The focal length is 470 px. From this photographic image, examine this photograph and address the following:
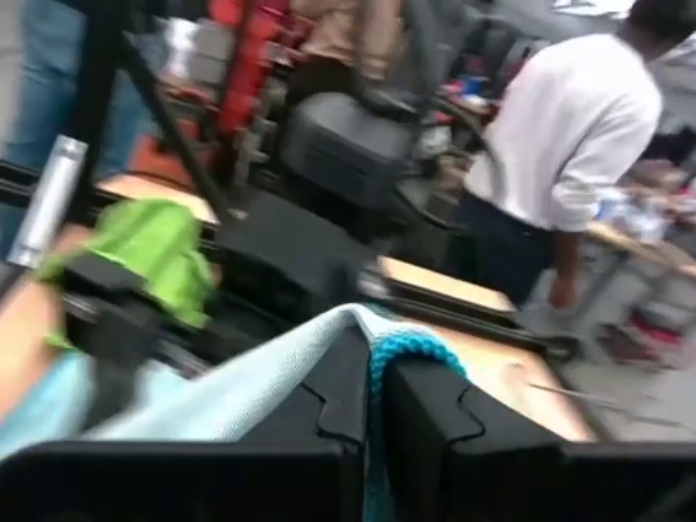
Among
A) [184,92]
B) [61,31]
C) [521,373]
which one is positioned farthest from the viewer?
[184,92]

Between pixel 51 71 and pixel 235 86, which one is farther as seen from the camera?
pixel 235 86

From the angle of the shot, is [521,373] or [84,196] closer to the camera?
[84,196]

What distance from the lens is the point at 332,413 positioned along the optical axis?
64mm

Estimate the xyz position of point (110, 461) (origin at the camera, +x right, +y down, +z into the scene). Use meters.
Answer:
(-0.018, 0.015, 0.034)

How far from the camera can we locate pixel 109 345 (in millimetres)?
192

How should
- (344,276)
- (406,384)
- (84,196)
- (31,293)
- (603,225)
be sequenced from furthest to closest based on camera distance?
(603,225) → (84,196) → (31,293) → (344,276) → (406,384)

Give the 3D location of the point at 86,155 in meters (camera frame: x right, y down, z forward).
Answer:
(-0.301, -0.121, 0.520)

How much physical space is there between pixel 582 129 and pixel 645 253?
1.99 metres

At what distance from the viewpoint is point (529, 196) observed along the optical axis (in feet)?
4.02

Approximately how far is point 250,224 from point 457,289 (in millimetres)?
711

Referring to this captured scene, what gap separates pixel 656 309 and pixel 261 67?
310.2cm

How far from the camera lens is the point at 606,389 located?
9.043 feet

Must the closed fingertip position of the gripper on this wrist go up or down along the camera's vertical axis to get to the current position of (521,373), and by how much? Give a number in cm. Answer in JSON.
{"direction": "down", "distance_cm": 14.9}

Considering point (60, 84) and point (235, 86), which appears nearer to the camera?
point (60, 84)

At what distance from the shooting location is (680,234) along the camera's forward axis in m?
3.17

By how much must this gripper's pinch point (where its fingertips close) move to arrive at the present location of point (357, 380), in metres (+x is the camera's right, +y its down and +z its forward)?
(-0.003, 0.000, -0.033)

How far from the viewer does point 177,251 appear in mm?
541

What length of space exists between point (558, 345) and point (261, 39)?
2.11 m

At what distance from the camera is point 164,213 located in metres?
0.56

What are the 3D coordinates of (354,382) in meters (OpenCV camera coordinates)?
(0.001, 0.019, 0.075)

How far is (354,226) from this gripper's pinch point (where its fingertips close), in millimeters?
136

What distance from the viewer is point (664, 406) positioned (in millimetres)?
2844

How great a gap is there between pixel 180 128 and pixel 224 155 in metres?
1.89

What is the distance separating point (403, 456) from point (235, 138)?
2.42 m

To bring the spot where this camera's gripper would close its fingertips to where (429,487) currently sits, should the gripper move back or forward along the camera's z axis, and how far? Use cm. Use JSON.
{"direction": "back", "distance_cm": 4.3}

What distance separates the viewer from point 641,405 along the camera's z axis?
2747mm
